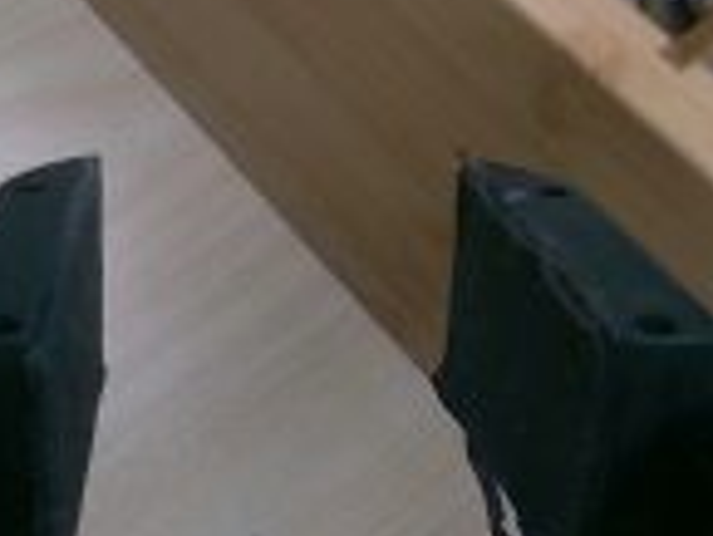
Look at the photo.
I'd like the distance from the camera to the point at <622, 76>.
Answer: Maybe 12.4 cm.
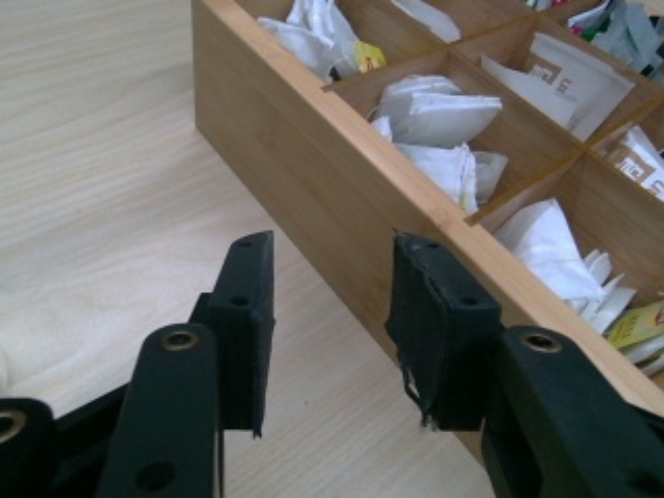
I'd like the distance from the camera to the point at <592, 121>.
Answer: Maybe 22.7 cm.
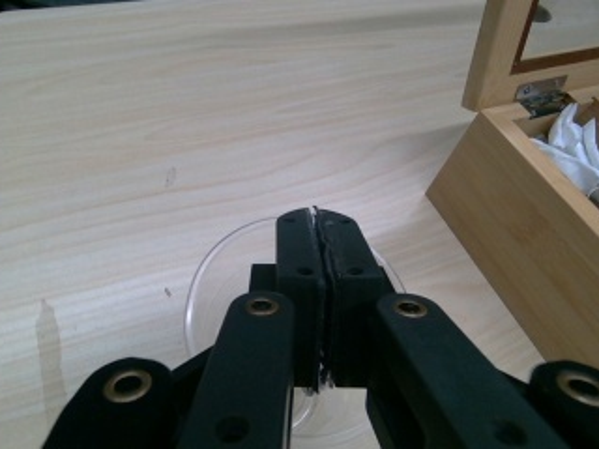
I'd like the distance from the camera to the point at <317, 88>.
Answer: Maybe 33.8 cm.
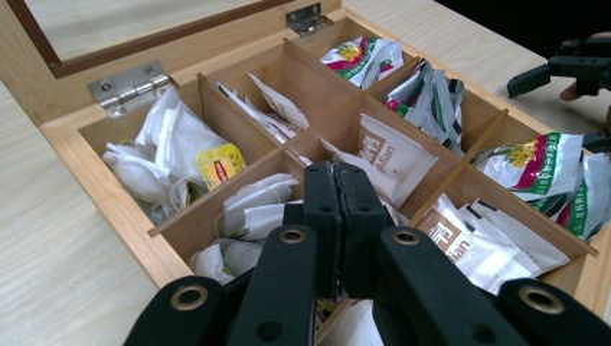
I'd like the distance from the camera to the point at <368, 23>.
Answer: Maybe 24.9 cm.
